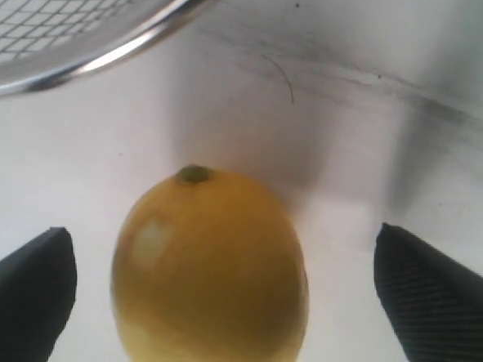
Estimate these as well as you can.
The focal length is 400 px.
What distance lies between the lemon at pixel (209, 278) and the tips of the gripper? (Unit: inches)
0.9 inches
